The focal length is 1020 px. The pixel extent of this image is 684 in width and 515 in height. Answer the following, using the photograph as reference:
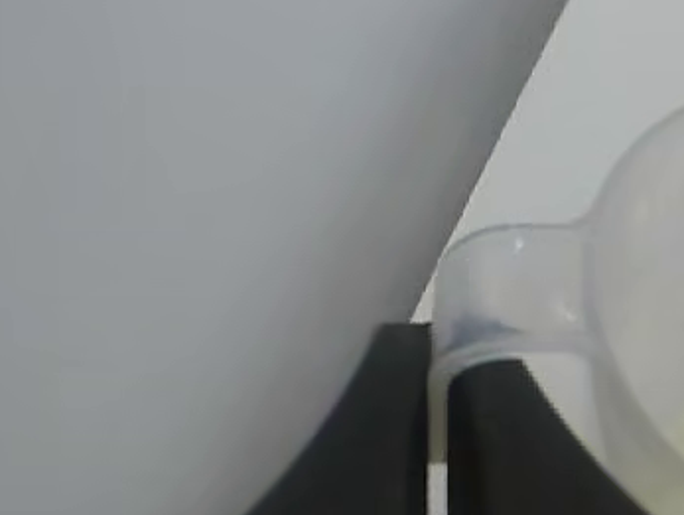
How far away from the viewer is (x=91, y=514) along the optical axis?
18.26 inches

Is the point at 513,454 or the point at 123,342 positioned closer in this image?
the point at 513,454

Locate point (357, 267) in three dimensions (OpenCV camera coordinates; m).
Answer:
(0.008, 0.005, 0.519)

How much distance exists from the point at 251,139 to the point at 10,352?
132 millimetres

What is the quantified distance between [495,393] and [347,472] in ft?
0.064

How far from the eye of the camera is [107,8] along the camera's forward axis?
16.16 inches

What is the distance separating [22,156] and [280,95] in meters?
0.116

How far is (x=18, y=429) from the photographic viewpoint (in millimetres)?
435

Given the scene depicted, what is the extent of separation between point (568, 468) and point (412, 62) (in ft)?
1.425

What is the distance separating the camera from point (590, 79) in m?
0.441

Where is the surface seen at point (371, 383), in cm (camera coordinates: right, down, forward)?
(0.3, 1.2, 10.3)

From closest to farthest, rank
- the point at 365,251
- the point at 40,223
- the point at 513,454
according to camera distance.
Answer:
the point at 513,454
the point at 40,223
the point at 365,251

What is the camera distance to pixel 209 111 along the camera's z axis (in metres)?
0.448

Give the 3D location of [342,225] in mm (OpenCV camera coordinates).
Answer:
(0, -16, 506)

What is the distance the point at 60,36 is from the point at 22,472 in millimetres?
177

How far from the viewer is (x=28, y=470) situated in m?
0.442

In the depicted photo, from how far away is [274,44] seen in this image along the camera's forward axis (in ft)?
1.503

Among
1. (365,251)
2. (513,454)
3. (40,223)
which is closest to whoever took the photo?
(513,454)

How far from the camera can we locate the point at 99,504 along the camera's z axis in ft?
1.525

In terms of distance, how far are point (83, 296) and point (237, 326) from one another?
0.076 metres

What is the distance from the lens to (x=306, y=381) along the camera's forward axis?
516 millimetres

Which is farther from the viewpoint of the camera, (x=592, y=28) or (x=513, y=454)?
(x=592, y=28)

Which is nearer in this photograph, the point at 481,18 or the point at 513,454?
the point at 513,454
